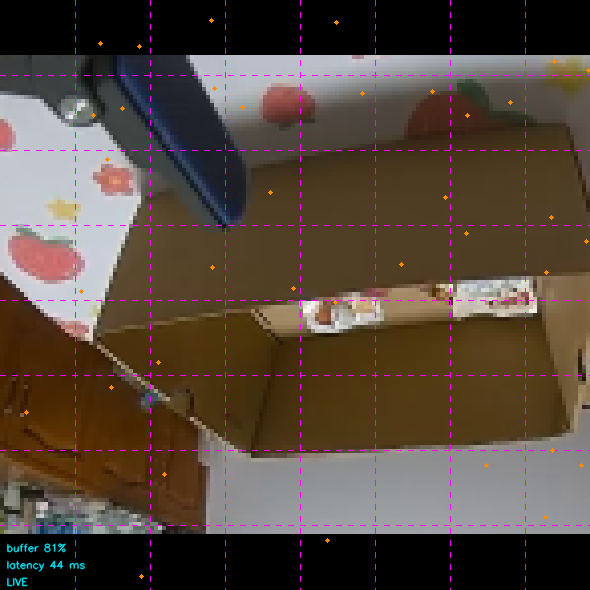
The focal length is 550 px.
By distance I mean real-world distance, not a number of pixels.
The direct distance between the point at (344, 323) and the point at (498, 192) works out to 23.2 cm.
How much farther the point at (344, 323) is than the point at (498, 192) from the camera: 20.6 cm.
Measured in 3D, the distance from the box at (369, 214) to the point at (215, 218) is 20.2 cm.
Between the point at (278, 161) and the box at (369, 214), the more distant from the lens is the point at (278, 161).
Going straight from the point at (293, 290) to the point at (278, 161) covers 12.1 cm.
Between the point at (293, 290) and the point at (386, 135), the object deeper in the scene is the point at (386, 135).
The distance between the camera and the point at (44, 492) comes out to 169.6 cm.
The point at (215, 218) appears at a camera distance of 11.5 cm.
